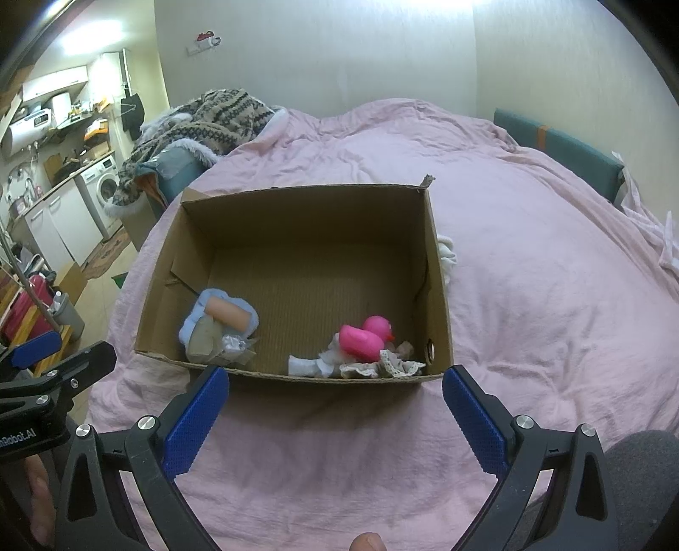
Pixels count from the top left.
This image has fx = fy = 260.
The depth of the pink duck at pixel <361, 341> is 232 millimetres.
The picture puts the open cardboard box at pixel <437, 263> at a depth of 205 millimetres.
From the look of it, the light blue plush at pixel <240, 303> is 269 millimetres from the camera.
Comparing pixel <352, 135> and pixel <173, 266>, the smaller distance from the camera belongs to pixel <173, 266>.
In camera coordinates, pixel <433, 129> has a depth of 1017 millimetres.
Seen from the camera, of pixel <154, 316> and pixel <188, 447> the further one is pixel <154, 316>.
